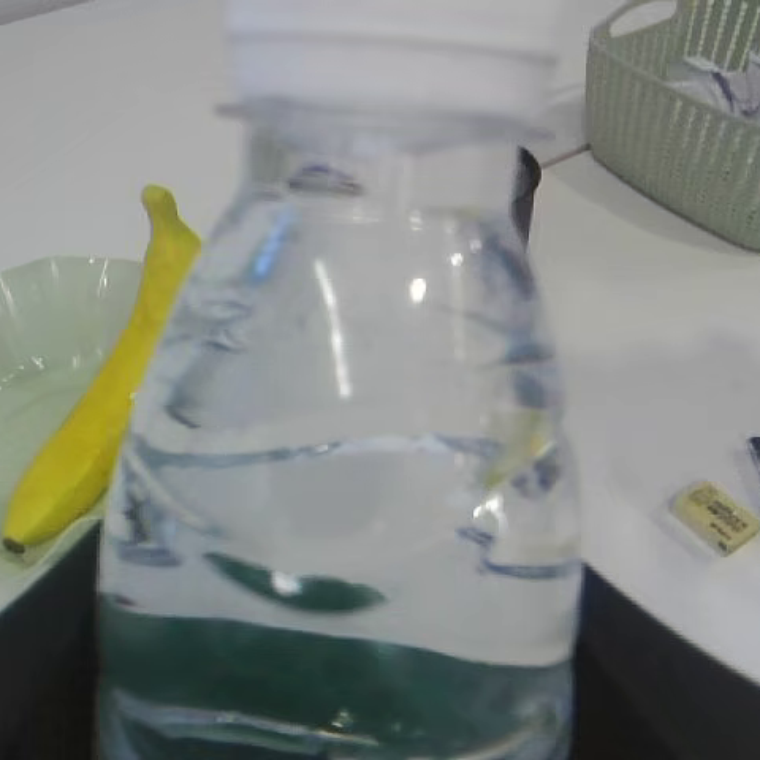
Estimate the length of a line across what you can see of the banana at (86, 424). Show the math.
True size ≈ 18.1 cm
Endpoints: (36, 543), (178, 213)
Apparent size = √((178 − 36)² + (543 − 213)²) = 359 px
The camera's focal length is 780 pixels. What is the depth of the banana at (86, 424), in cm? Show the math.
Depth = focal length × true size / apparent size = 780 × 18.1 / 359 = 39.3 cm
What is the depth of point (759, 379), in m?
0.442
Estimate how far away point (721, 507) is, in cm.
37.4
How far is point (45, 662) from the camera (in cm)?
7.7
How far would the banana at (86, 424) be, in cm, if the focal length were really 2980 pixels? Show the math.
Depth = focal length × true size / apparent size = 2980 × 18.1 / 359 = 150.2 cm
